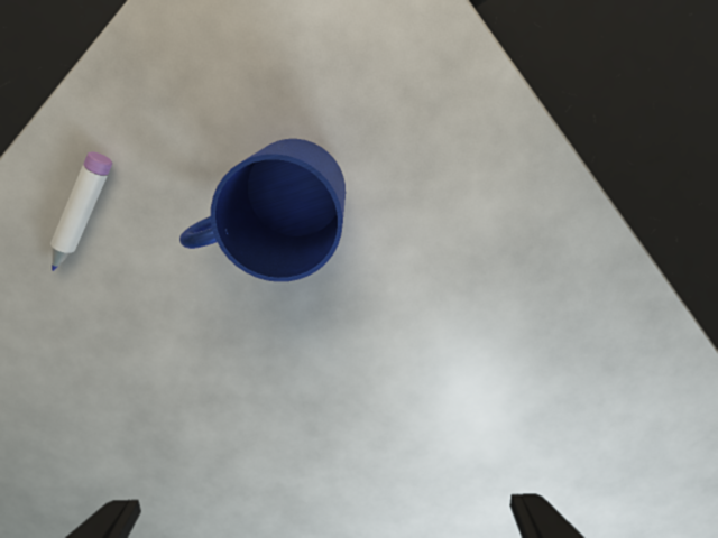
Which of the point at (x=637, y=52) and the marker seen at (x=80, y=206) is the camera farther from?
The point at (x=637, y=52).
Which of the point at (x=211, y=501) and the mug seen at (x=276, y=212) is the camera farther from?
The point at (x=211, y=501).
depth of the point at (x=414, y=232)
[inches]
14.4 in.
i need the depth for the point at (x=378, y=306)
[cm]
39.0 cm.
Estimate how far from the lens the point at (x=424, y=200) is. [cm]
35.6 cm.
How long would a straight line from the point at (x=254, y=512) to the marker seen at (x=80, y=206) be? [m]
0.346 m.
